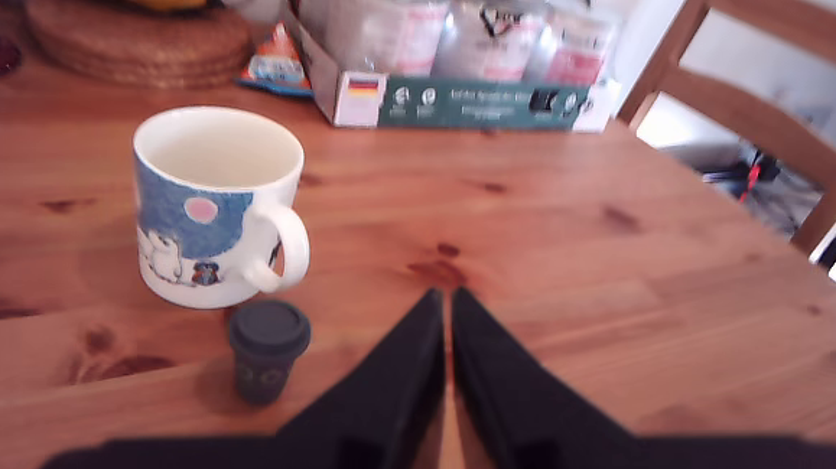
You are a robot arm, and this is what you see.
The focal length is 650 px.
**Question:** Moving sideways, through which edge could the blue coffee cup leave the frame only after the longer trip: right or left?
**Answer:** right

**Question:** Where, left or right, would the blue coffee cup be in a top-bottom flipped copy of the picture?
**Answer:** left

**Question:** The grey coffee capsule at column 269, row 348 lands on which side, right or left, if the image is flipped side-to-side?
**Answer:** right

